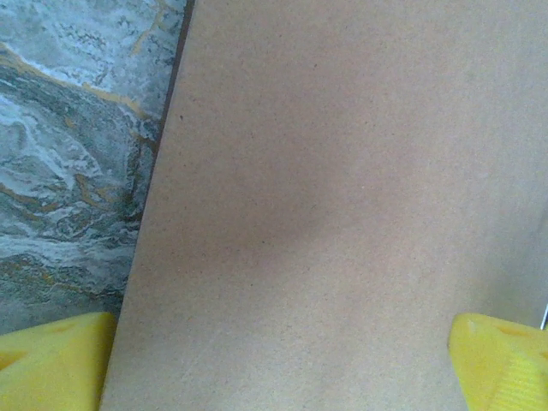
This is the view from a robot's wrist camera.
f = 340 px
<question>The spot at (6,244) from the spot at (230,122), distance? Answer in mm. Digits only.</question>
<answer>67</answer>
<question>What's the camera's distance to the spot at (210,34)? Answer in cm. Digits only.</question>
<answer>9.3</answer>
